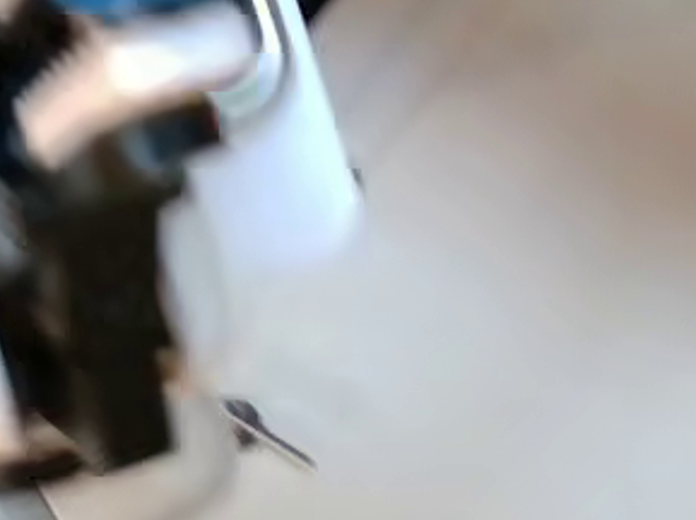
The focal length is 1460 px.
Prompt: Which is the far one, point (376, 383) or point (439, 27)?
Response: point (439, 27)

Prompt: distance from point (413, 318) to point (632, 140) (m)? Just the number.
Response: 0.40

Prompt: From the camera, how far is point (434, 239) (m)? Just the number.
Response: 1.78

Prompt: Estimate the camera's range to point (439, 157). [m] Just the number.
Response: 1.84

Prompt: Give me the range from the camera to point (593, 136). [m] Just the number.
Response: 1.89

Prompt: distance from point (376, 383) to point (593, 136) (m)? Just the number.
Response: 0.46

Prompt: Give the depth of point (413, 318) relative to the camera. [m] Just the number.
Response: 1.72

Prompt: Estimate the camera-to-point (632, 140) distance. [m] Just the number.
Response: 1.90

